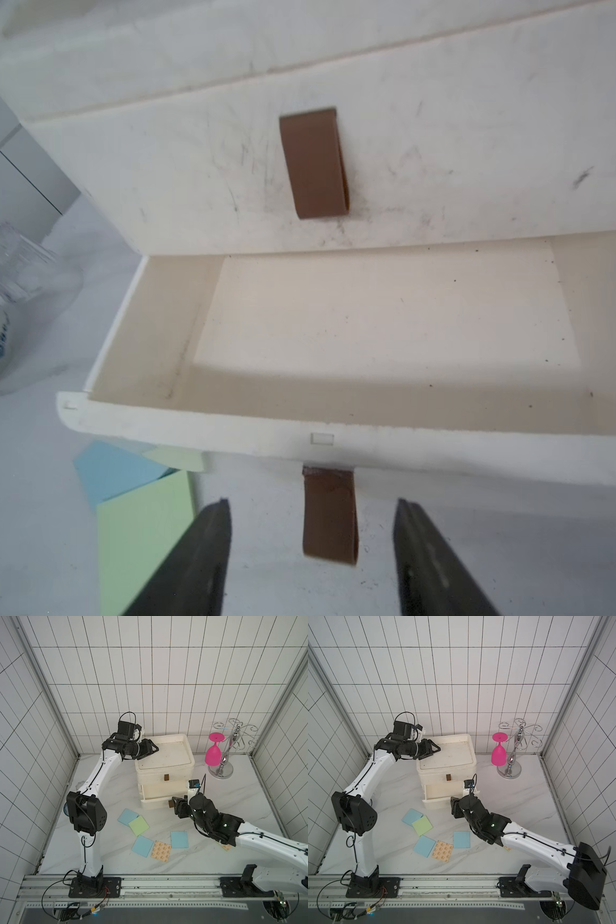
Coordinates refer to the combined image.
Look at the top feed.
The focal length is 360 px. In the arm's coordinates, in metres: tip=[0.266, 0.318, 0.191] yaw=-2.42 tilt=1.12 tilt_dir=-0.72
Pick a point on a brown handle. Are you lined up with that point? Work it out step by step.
Brown handle: at (329, 513)
Spot straight below the gripper: (350, 547)
Offset right in the image ≈ -0.006 m
Offset up in the image ≈ 0.010 m
Image right, in the arm's axes = (cos(yaw), sin(yaw)) = (cos(-2.42), sin(-2.42)) = (-0.751, -0.661)
Image up, in the arm's axes = (-sin(yaw), cos(yaw)) = (0.661, -0.751)
Move = offset right × image right + offset up × image up = -0.006 × (-0.751, -0.661) + 0.010 × (0.661, -0.751) = (0.011, -0.004) m
Goal = tip + move = (0.266, 0.318) + (0.011, -0.004) = (0.277, 0.314) m
Length of the move = √(0.011² + (-0.004)²) = 0.012 m
Lined up (within 0.02 m)? 0.012 < 0.02, so yes
